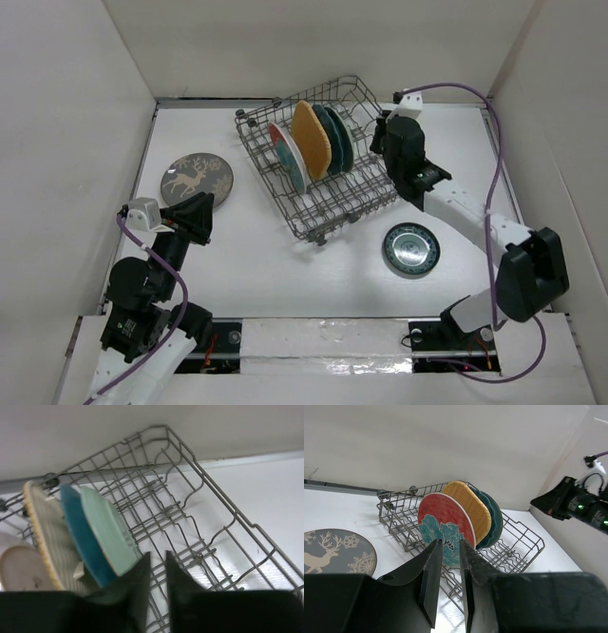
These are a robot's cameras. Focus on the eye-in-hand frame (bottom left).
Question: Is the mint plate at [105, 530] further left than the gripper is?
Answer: yes

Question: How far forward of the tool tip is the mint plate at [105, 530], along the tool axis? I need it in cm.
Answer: 6.3 cm

